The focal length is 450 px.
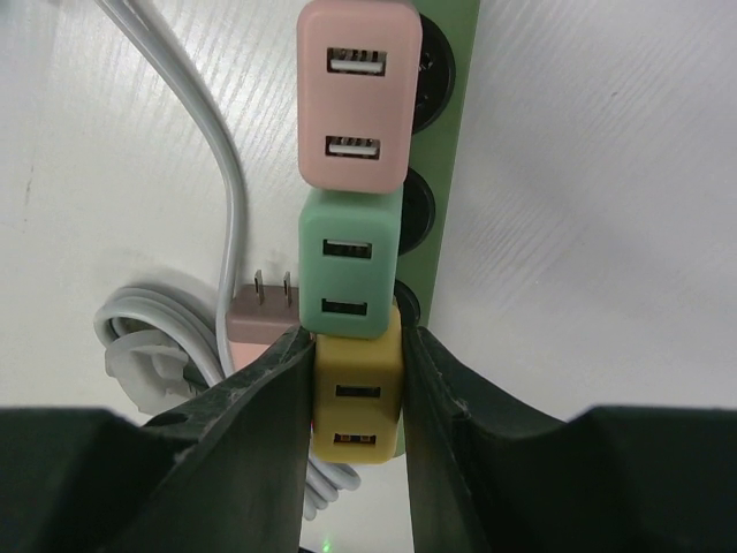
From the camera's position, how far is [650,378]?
0.754 ft

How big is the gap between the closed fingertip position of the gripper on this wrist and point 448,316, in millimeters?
78

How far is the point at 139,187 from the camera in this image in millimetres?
193

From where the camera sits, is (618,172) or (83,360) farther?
(83,360)

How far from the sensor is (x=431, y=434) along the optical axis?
8.9 cm

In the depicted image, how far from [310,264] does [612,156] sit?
0.128 meters

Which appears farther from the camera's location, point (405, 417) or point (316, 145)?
point (405, 417)

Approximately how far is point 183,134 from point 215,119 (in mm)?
16

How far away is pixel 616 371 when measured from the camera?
0.229 meters

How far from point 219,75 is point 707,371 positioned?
0.265 meters

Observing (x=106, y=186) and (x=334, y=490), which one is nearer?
(x=106, y=186)

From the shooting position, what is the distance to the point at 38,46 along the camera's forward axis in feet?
0.543

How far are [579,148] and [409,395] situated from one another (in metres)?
0.116

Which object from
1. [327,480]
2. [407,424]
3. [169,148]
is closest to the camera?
[407,424]

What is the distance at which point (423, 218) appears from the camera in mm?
158

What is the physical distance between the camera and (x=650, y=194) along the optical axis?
17.8cm

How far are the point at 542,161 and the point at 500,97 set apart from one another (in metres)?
0.031

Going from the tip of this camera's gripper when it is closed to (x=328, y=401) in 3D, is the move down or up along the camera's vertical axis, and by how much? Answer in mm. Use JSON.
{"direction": "down", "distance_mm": 18}

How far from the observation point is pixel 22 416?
0.033m

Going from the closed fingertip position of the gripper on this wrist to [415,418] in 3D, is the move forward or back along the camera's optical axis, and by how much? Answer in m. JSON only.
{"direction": "back", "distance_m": 0.036}

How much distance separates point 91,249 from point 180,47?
10.6 cm

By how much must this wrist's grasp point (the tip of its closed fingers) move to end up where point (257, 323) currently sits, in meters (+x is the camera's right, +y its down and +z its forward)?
(-0.044, 0.003, 0.046)

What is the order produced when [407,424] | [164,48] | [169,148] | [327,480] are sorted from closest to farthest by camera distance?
[407,424] < [164,48] < [169,148] < [327,480]

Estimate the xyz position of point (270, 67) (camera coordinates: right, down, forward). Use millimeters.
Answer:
(-35, -75, 164)

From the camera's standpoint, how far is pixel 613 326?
213mm

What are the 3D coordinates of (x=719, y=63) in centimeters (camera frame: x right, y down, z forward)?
(12.2, -7.2, 15.4)

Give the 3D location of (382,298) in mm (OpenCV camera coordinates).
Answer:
(5, 7, 123)
